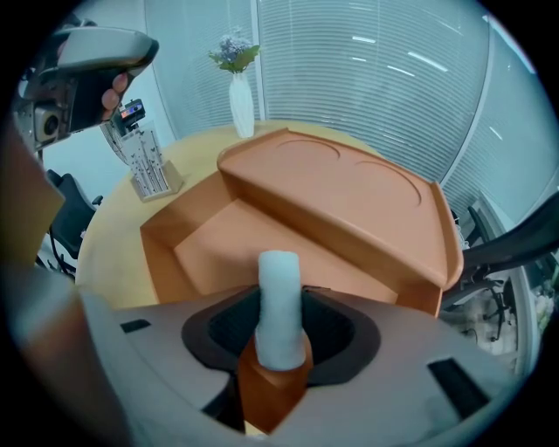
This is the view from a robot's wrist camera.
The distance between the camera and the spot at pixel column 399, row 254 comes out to 6.9 cm.
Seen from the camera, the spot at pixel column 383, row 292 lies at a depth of 10.1 cm.
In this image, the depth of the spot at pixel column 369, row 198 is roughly 10.2 cm.
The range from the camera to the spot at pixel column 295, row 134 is 19.9 cm.
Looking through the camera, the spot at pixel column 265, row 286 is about 10.1 cm away.
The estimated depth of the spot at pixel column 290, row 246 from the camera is 14.2 cm.
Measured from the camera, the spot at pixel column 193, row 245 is 14.8 cm away.
